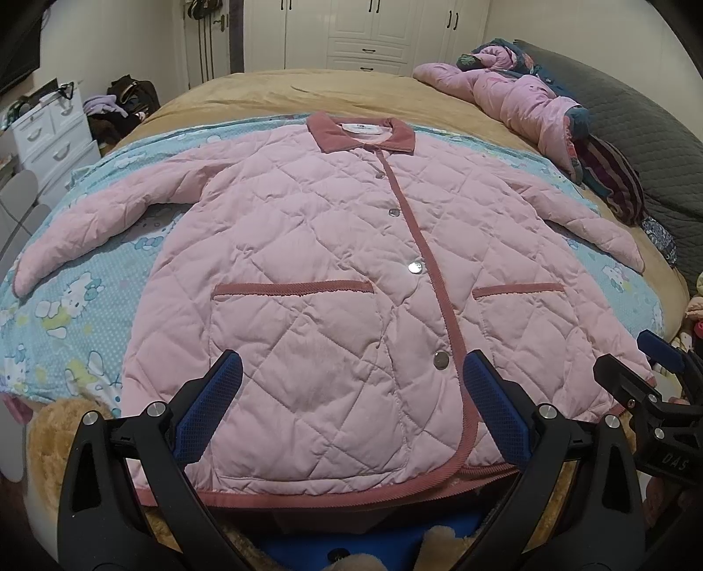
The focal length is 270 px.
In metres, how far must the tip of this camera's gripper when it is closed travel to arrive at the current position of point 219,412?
0.069

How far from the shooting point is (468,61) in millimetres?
1089

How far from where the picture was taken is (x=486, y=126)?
32.21 inches

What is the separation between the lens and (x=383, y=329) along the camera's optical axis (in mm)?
217

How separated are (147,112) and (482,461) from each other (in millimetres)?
2356

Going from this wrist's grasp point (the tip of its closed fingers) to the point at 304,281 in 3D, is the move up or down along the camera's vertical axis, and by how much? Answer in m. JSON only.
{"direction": "up", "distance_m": 0.034}

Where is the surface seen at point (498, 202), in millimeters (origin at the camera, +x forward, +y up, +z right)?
(373, 123, 234)

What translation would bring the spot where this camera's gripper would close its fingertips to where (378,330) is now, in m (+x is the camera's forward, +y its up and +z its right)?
(0.086, -0.006, 0.023)

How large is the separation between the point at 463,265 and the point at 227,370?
0.835ft

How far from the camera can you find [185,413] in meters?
0.063

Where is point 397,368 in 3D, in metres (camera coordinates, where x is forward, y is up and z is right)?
(0.201, -0.069, 0.036)

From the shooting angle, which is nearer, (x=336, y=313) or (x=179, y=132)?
(x=336, y=313)

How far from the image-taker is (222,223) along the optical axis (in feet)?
0.936

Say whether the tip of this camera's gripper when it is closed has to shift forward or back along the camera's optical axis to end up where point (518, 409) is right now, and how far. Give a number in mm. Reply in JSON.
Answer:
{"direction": "back", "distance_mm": 64}

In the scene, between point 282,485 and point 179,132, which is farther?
point 179,132

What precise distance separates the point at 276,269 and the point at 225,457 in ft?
0.550

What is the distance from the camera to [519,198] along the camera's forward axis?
1.249 feet

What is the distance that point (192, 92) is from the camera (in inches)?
36.39

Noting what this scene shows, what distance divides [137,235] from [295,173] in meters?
0.262

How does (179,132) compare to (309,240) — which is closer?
(309,240)

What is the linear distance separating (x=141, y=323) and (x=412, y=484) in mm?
264

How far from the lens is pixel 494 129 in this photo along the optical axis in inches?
31.95

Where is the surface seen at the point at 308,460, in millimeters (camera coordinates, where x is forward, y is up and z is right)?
(158, -127, -30)

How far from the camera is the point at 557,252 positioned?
30.0cm

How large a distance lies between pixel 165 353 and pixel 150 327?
0.033m

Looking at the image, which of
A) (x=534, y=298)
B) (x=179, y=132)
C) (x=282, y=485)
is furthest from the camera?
(x=179, y=132)

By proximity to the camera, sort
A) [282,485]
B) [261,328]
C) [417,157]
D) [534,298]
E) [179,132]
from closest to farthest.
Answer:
[282,485]
[261,328]
[534,298]
[417,157]
[179,132]
